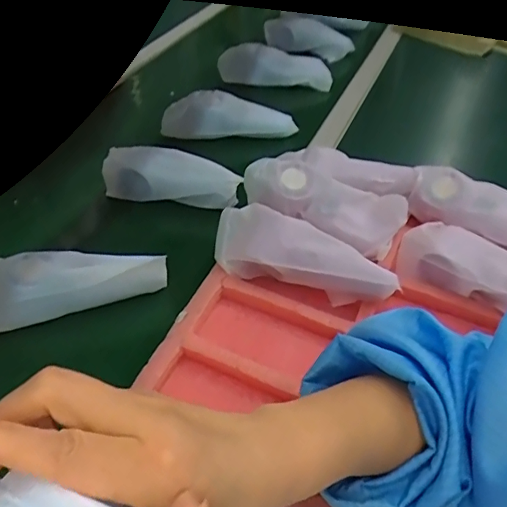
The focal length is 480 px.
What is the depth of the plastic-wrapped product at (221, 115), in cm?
77.4
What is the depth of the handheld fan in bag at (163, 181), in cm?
65.3
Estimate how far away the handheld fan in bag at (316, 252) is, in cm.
50.8
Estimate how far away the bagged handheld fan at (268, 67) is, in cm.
91.6
